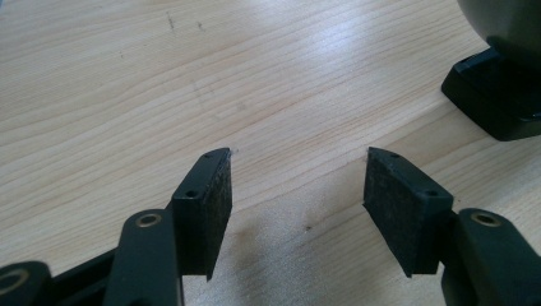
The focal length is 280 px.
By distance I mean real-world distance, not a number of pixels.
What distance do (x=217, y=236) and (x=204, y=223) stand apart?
0.043 ft

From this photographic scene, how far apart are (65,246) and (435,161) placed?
17.5 cm

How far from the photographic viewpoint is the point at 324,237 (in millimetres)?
114

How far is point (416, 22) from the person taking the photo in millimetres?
191

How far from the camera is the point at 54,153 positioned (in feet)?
0.516

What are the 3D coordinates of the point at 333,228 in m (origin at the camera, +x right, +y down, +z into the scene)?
(0.027, 0.032, 0.116)

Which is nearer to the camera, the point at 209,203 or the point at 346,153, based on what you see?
the point at 209,203

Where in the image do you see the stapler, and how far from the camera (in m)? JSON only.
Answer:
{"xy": [495, 101], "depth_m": 0.127}

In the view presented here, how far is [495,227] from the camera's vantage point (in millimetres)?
61

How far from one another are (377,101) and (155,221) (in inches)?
5.21

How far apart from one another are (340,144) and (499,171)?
7.1 centimetres

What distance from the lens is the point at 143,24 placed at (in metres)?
0.228

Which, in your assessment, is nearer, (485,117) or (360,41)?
(485,117)

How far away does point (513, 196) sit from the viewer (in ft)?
0.379

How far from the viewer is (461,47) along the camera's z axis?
0.564ft

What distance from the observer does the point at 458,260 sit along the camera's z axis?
0.063 metres

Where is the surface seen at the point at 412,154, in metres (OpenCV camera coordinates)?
(0.069, 0.001, 0.133)

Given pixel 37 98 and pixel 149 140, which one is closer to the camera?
pixel 149 140
